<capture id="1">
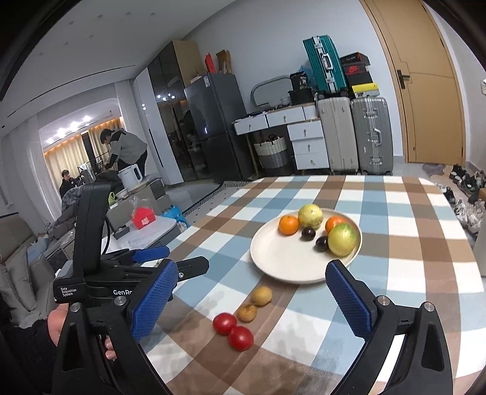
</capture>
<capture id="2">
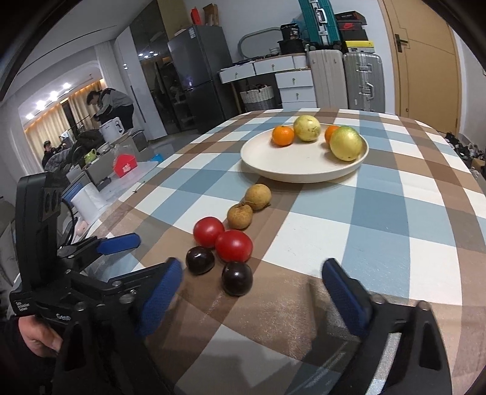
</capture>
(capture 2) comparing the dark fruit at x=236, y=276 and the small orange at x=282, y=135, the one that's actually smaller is the dark fruit.
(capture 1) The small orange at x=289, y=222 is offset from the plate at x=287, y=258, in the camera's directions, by 1.2 centimeters to the right, 6.1 centimeters up and 5.2 centimeters forward.
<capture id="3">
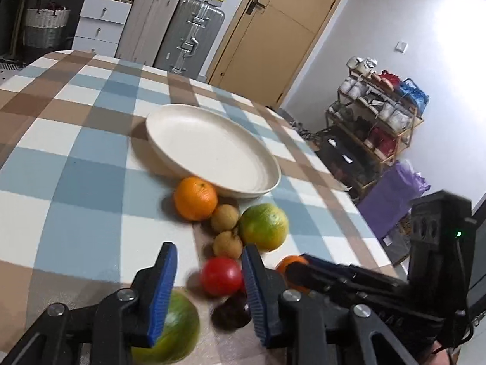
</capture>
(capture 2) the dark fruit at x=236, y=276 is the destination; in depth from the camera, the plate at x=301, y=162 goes closer
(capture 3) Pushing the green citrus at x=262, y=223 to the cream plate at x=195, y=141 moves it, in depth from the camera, farther
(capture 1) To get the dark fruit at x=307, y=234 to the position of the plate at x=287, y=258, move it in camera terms 4.2 centimeters to the left, 4.2 centimeters down and 1.9 centimeters back.
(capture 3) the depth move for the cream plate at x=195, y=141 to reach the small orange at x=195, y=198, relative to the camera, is closer
